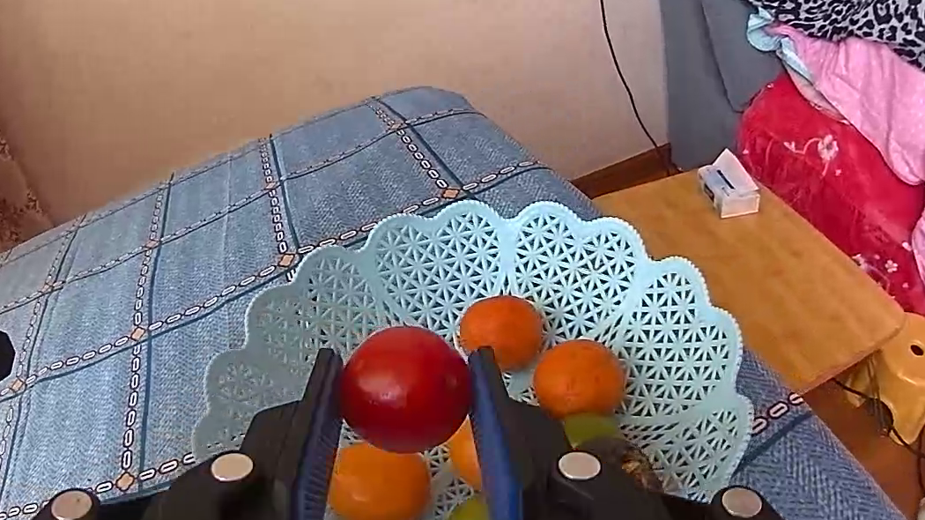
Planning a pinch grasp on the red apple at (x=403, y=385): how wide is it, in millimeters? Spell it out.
twenty-seven millimetres
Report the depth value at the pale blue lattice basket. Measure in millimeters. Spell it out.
two hundred fifty-four millimetres
